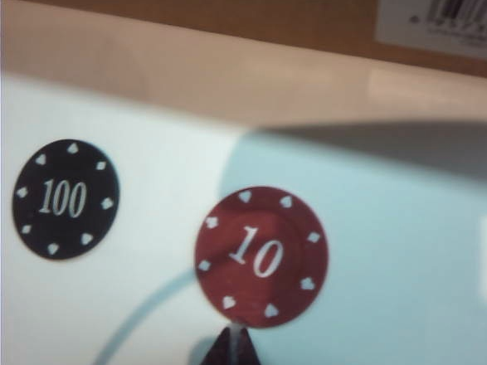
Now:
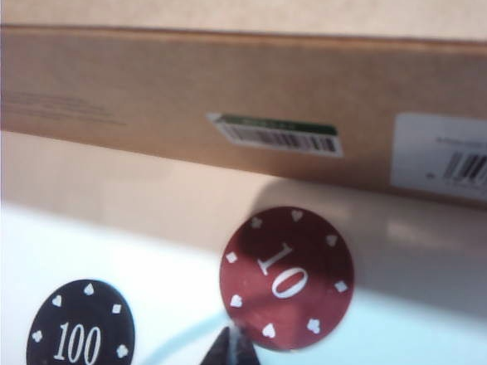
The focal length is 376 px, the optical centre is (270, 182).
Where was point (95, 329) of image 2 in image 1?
[80, 184]
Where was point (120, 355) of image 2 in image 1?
[105, 207]
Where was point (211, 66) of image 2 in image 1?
out of view
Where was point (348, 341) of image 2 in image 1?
[322, 193]
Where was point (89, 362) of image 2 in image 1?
[74, 214]
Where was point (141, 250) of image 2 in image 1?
[125, 112]
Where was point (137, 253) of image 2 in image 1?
[120, 115]
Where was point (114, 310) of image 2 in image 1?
[99, 167]
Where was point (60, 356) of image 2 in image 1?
[45, 209]
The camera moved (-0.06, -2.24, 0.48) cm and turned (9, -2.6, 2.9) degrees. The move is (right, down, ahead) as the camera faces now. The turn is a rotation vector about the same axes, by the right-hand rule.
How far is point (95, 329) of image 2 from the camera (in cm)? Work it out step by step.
Same point in image 1: (80, 184)
Lens distortion: small
Without the rotation = (80, 184) rotated by (-9, 2.6, -2.9) degrees = (100, 252)
Parallax in y = 252 - 329 = -77 px
Pixels from centre = 252 - 182 = 70 px
Depth = (focal length * move down - pixels from centre * move ahead) / parallax = (376 * (-2.24) - 70 * 0.48) / (-77) = (-842.24 - 33.6) / (-77) = -875.84 / (-77) = 11.4 cm
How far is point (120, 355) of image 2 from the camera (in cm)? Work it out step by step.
Same point in image 1: (105, 207)
Lens distortion: small
Without the rotation = (105, 207) rotated by (-9, 2.6, -2.9) degrees = (124, 274)
Parallax in y = 274 - 355 = -81 px
Pixels from centre = 274 - 182 = 92 px
Depth = (focal length * move down - pixels from centre * move ahead) / parallax = (376 * (-2.24) - 92 * 0.48) / (-81) = (-842.24 - 44.16) / (-81) = -886.4 / (-81) = 10.9 cm
